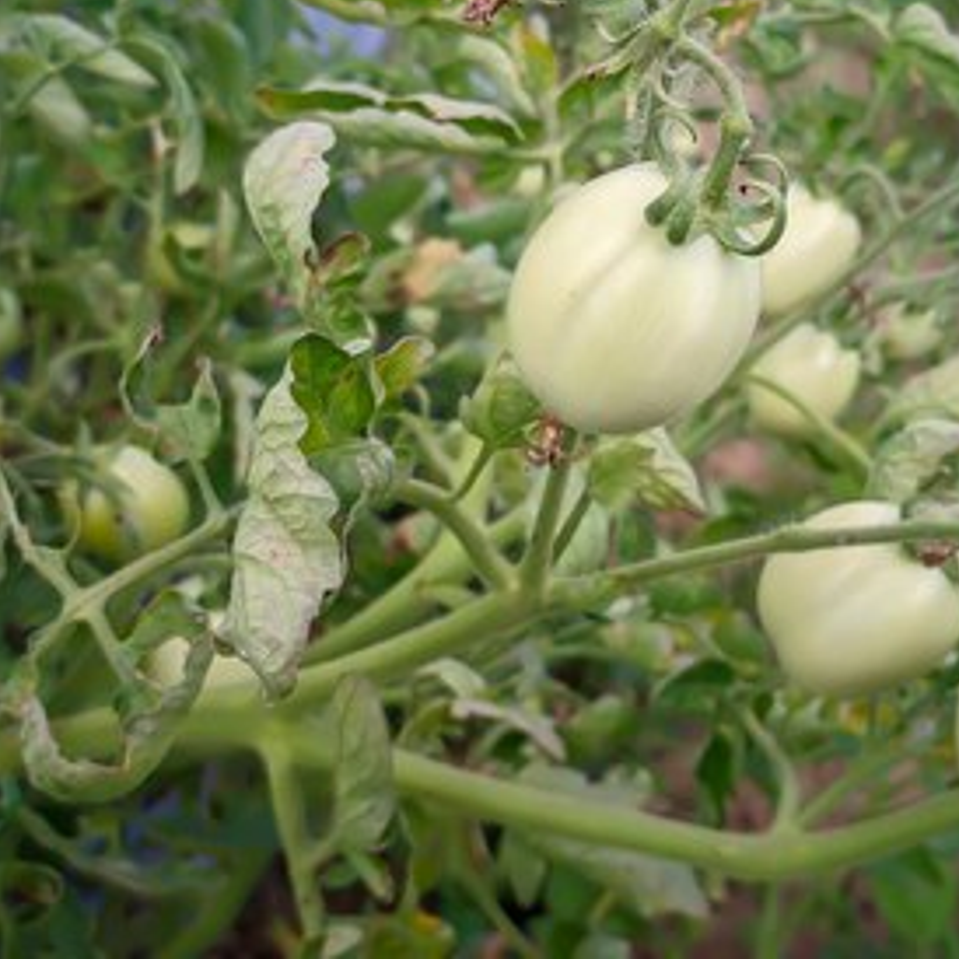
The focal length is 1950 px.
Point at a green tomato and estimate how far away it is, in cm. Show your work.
Position in the image: (628, 309)
Edges: (575, 190), (673, 418)
Size in the image = √((673 - 575)² + (418 - 190)²) = 248 px
Real size ≈ 5.1 cm
Depth = focal length × real size / size in the image = 1950 × 5.1 / 248 = 40.1 cm
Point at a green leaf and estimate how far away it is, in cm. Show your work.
Position in the image: (281, 544)
Edges: (271, 691), (288, 372)
Size in the image = √((288 - 271)² + (691 - 372)²) = 319 px
Real size ≈ 6.3 cm
Depth = focal length × real size / size in the image = 1950 × 6.3 / 319 = 38.5 cm
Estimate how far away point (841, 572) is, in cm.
56.6
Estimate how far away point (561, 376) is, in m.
0.407
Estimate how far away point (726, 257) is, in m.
0.400
